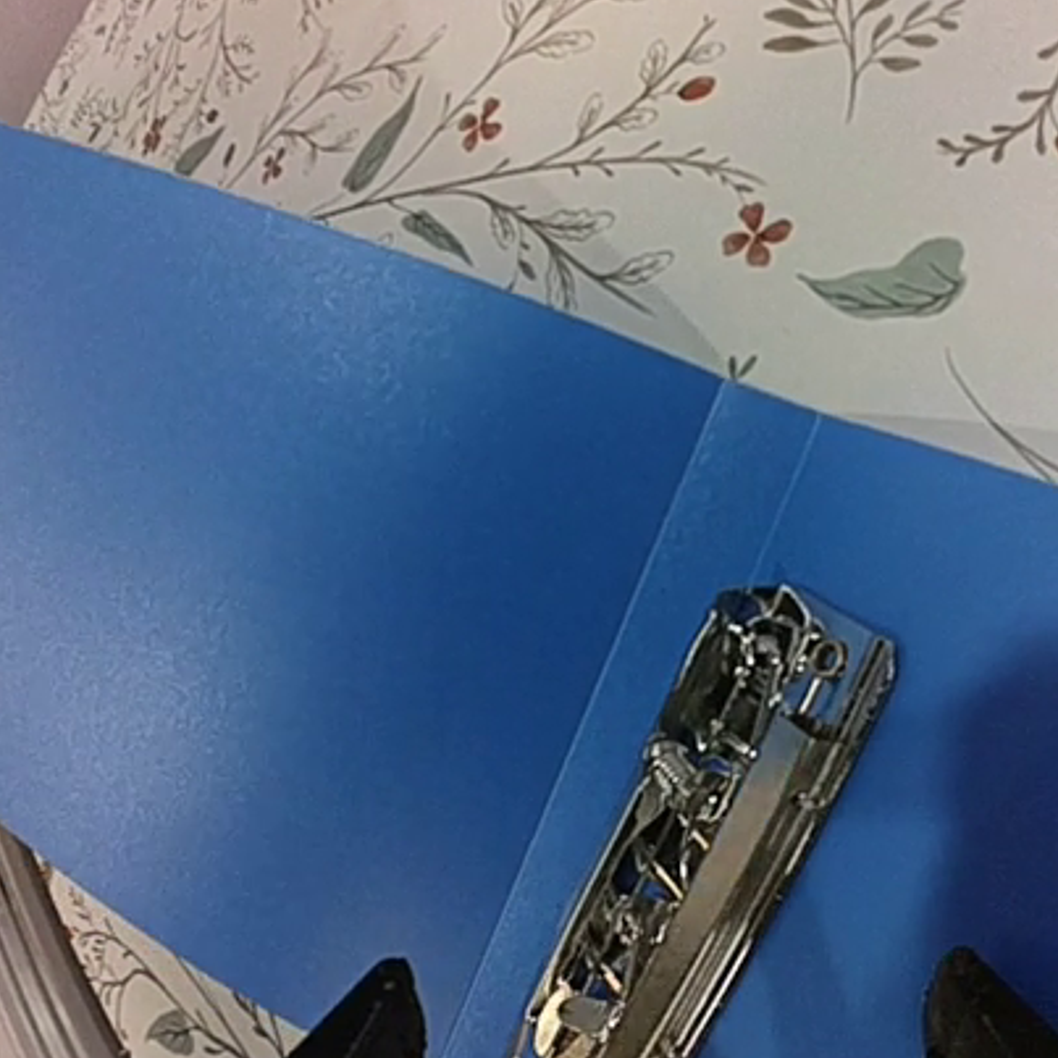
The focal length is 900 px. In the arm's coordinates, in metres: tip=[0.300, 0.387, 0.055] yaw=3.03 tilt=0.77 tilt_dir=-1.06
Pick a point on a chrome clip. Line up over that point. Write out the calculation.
Chrome clip: pixel (783, 683)
Where the gripper would land: (778, 937)
Gap right in the picture ≈ 0.000 m
Gap up in the picture ≈ 0.037 m
Picture right, in the arm's axes = (cos(yaw), sin(yaw)) = (cos(3.03), sin(3.03)) = (-0.994, 0.111)
Picture up, in the arm's axes = (-sin(yaw), cos(yaw)) = (-0.111, -0.994)
Move = gap right * picture right + gap up * picture up = 0.000 * (-0.994, 0.111) + 0.037 * (-0.111, -0.994) = (-0.004, -0.037) m
Goal = tip + move = (0.300, 0.387) + (-0.004, -0.037) = (0.296, 0.350) m
Distance to move = sqrt((-0.004)^2 + (-0.037)^2) = 0.037 m
Already lined up (within 0.02 m)? 0.037 >= 0.02, so no
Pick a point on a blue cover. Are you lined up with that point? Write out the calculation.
Blue cover: pixel (266, 552)
Where the gripper would land: (778, 937)
Gap right in the picture ≈ -0.077 m
Gap up in the picture ≈ 0.060 m
Picture right, in the arm's axes = (cos(yaw), sin(yaw)) = (cos(3.03), sin(3.03)) = (-0.994, 0.111)
Picture up, in the arm's axes = (-sin(yaw), cos(yaw)) = (-0.111, -0.994)
Move = gap right * picture right + gap up * picture up = -0.077 * (-0.994, 0.111) + 0.060 * (-0.111, -0.994) = (0.070, -0.068) m
Goal = tip + move = (0.300, 0.387) + (0.070, -0.068) = (0.370, 0.319) m
Distance to move = sqrt(0.070^2 + (-0.068)^2) = 0.098 m
Lined up (within 0.02 m)? 0.098 >= 0.02, so no
